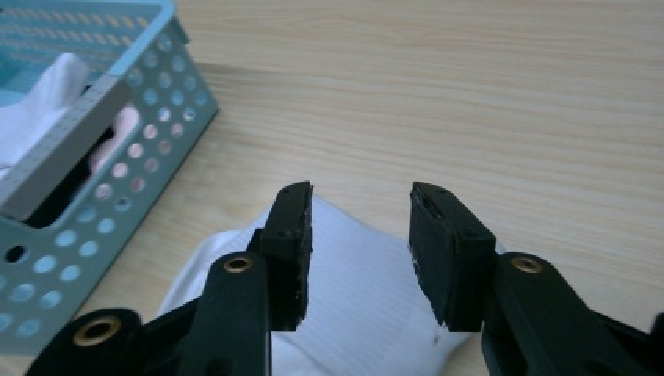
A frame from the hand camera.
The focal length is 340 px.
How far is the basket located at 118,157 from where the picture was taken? The depth is 0.194 metres.
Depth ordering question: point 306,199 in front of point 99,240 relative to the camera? Yes.
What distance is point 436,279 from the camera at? 0.082 metres or so.
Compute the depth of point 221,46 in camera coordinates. Close to 0.316 metres.
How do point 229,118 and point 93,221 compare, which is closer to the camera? That would be point 93,221.
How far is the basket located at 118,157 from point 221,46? The distance is about 0.169 metres.
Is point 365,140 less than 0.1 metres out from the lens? No.
